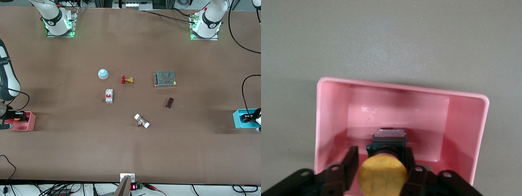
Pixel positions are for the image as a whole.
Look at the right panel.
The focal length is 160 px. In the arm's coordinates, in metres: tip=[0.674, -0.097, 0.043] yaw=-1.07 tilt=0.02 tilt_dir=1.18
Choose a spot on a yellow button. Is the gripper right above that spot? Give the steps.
Yellow button: pixel (383, 174)
Where the gripper would land: (382, 155)
Error right in the image ≈ 0.004 m
Error up in the image ≈ 0.010 m (measured in the arm's xy plane; from this camera angle, the point appears below the landing spot)
Image right, in the arm's axes = (cos(yaw), sin(yaw)) = (cos(-1.07), sin(-1.07)) = (0.480, -0.877)
Image up, in the arm's axes = (-sin(yaw), cos(yaw)) = (0.877, 0.480)
Move = error right * image right + error up * image up = 0.004 * (0.480, -0.877) + 0.010 * (0.877, 0.480) = (0.011, 0.001) m
New position = tip + move = (0.674, -0.097) + (0.011, 0.001) = (0.685, -0.096) m
Distance to move = sqrt(0.011^2 + 0.001^2) = 0.011 m
Lined up (within 0.02 m)? 0.011 < 0.02, so yes
